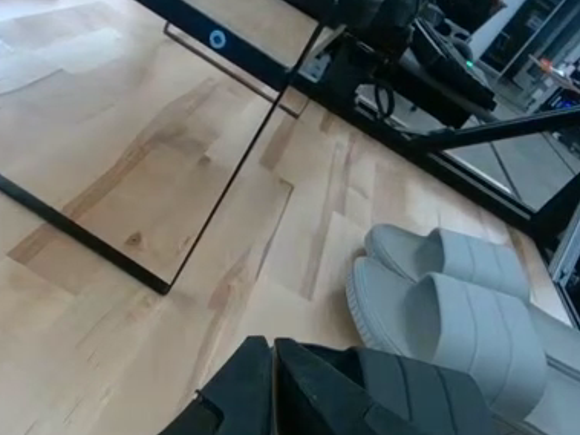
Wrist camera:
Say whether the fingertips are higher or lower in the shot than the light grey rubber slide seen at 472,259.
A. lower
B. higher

A. lower

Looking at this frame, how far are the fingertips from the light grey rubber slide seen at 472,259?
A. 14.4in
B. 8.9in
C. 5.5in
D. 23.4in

A. 14.4in

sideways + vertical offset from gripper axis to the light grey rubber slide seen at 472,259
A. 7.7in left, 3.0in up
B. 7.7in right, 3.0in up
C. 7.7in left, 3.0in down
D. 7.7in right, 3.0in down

D. 7.7in right, 3.0in down

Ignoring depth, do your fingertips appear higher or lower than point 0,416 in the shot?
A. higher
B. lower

A. higher

